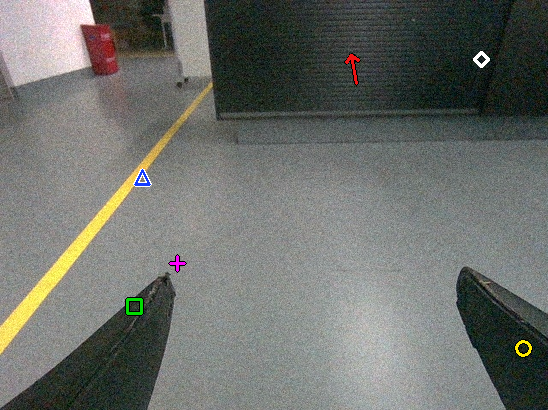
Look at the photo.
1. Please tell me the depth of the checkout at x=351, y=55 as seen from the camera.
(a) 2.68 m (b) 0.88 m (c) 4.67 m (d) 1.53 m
(d) 1.53 m
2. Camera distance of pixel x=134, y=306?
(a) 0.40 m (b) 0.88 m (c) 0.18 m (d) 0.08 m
(d) 0.08 m
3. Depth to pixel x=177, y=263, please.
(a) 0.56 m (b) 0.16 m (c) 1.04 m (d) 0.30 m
(c) 1.04 m
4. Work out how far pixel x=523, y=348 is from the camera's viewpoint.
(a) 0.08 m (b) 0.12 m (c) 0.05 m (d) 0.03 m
(a) 0.08 m
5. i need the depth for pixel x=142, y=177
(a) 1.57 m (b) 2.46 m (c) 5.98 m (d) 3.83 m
(a) 1.57 m
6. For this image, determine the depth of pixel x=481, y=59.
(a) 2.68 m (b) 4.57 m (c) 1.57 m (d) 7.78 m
(c) 1.57 m
